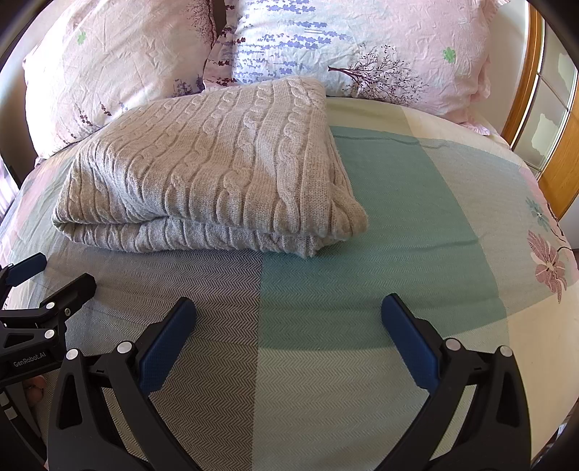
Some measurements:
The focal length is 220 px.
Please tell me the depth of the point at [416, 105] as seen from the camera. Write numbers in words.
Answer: twenty-four centimetres
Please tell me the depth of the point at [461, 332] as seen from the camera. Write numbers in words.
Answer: nine centimetres
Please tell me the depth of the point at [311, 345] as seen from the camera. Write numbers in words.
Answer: ten centimetres
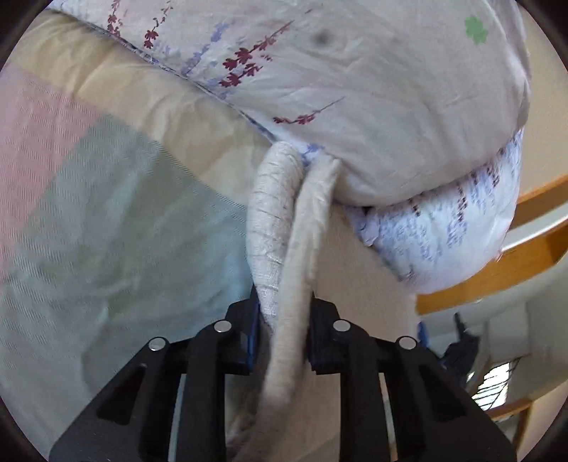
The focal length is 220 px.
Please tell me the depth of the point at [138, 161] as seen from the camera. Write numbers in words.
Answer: eight centimetres
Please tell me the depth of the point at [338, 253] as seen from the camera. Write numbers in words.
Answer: twenty-one centimetres
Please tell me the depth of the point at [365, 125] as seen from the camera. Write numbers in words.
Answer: thirteen centimetres
